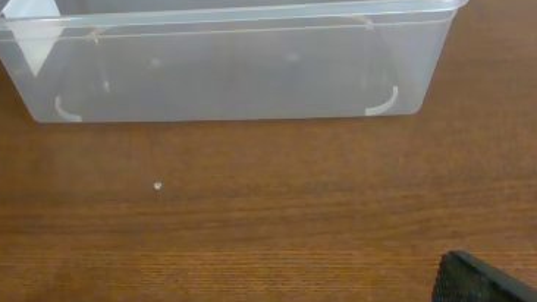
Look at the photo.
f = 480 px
Question: Does the container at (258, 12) lie on the left-hand or right-hand side of the gripper?
Answer: Right.

Question: What is the depth gap between the gripper fingertips and the container, along the approach direction only?
Answer: 0.217 m.

